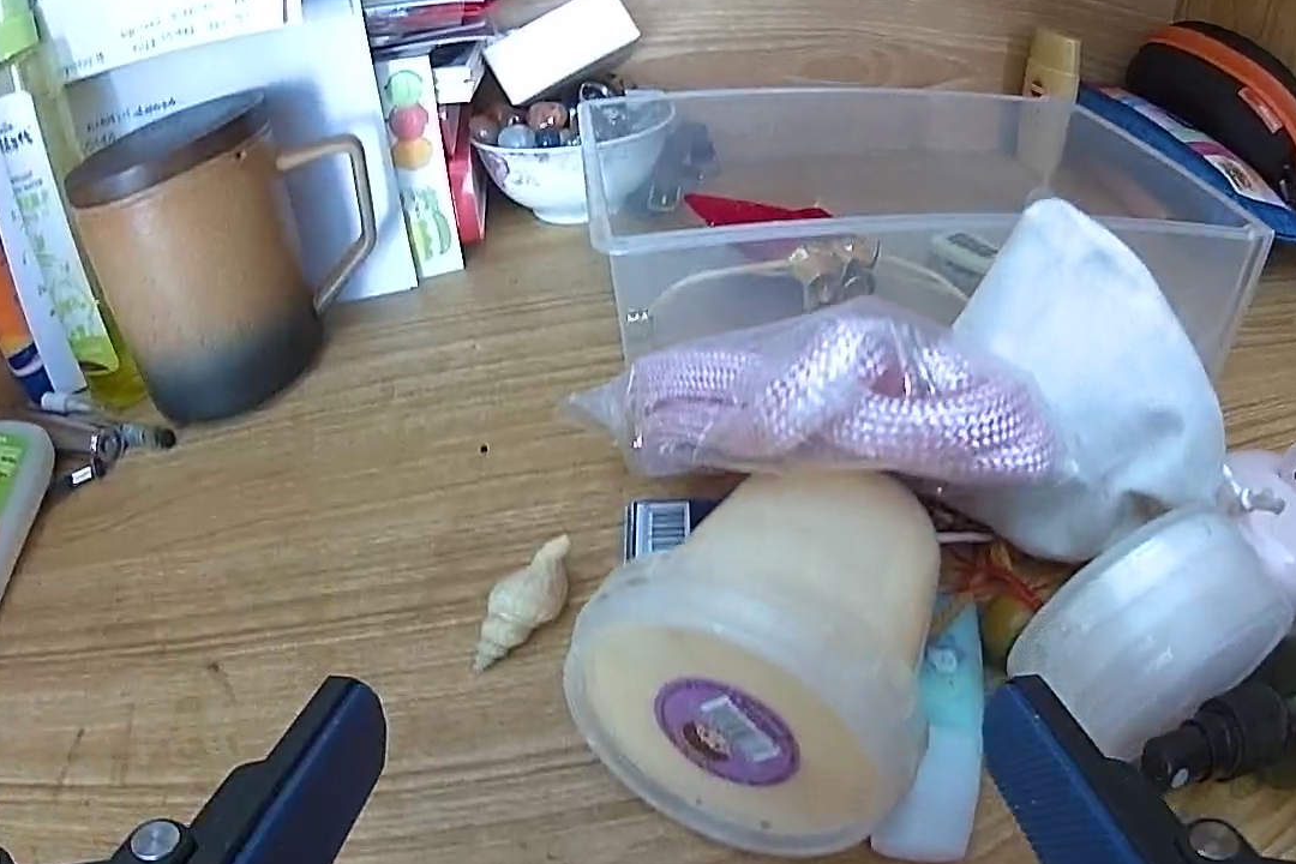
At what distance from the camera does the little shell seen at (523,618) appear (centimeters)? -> Approximately 17.9 centimeters.
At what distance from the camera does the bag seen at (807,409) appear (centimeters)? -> Approximately 12.9 centimeters.
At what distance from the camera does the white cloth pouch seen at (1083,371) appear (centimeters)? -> Approximately 14.9 centimeters.
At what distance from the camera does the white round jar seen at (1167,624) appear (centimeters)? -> Approximately 11.7 centimeters.
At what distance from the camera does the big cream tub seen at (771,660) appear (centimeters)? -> Approximately 10.7 centimeters.
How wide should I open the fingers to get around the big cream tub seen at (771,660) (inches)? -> It measures about 2.4 inches.
